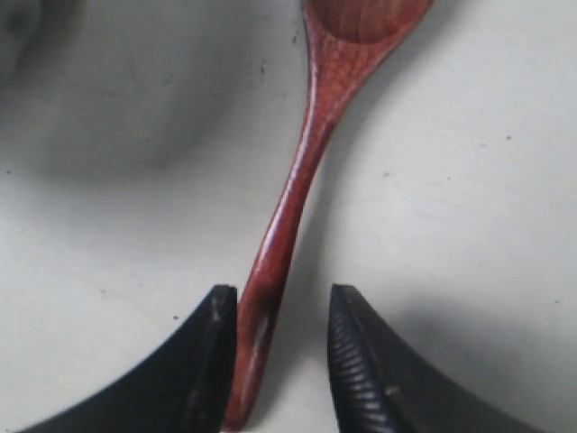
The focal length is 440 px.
In the hand cam, gripper up or down to aim squarely at the spoon @ <315, 135>?
up
Along the approach axis only, how far from the fingertips to the spoon @ <315, 135> (cm)? Leave out the unit.
2.5
How far is the spoon @ <315, 135> displaced sideways from the gripper fingers (cm)? Leave out the unit. Use signs: + is left.
-0.9
